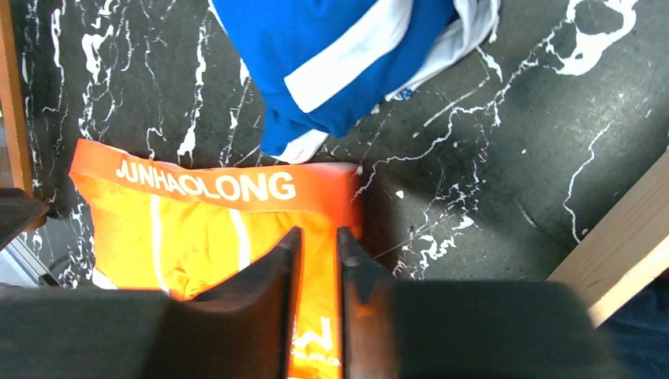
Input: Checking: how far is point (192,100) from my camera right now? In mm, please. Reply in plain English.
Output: From the viewpoint of this photo, point (192,100) is 245 millimeters away.
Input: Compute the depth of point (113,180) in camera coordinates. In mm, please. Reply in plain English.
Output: Seen from the camera, point (113,180) lies at a depth of 306 millimeters.
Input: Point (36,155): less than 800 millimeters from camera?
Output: Yes
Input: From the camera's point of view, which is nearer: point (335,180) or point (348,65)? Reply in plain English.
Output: Comparing point (335,180) with point (348,65), the nearer to the camera is point (348,65).
